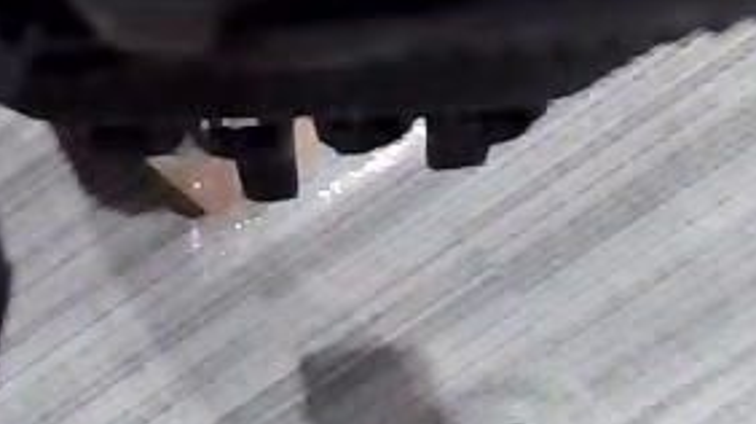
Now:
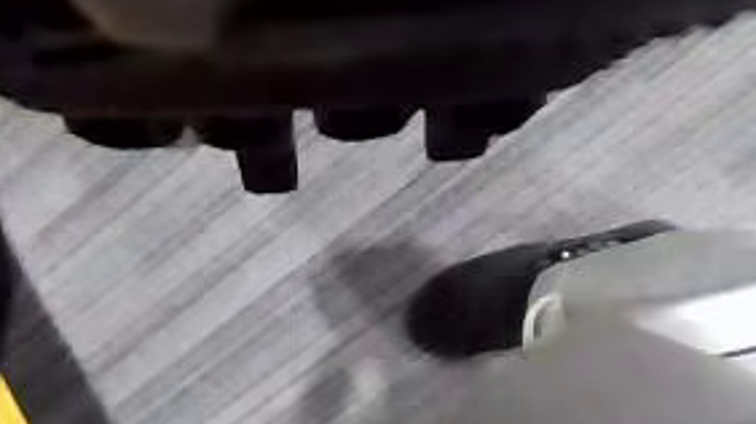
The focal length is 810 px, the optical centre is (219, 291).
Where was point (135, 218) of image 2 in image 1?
[37, 376]
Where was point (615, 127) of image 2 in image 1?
[488, 334]
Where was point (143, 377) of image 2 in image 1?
out of view
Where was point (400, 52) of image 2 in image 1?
on the gripper
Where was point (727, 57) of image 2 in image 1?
[589, 280]
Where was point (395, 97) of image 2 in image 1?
on the gripper
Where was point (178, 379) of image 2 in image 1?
out of view
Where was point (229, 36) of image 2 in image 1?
on the gripper
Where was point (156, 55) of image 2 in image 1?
on the gripper
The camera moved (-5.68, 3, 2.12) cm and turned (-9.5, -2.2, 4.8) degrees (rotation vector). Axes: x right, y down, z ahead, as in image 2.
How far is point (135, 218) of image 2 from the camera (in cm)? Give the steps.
Match in image 1: (37, 376)
Lens distortion: small
With the camera's turn undone = (37, 376) rotated by (9.5, 2.2, -4.8) degrees = (72, 255)
Parallax in x = 72 - 135 = -63 px
Pixels from centre = 72 - 219 = -147 px
Depth = (focal length × move right - pixels from centre × move ahead) / parallax = (810 × (-5.68) - (-147) × 2.12) / (-63) = (-4600.8 - (-311.64)) / (-63) = -4289.16 / (-63) = 68.1 cm
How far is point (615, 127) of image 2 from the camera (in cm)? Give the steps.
Match in image 1: (488, 334)
Lens distortion: small
With the camera's turn undone = (488, 334) rotated by (9.5, 2.2, -4.8) degrees = (522, 174)
Parallax in x = 522 - 615 = -93 px
Pixels from centre = 522 - 219 = 303 px
Depth = (focal length × move right - pixels from centre × move ahead) / parallax = (810 × (-5.68) - 303 × 2.12) / (-93) = (-4600.8 - 642.36) / (-93) = -5243.16 / (-93) = 56.4 cm
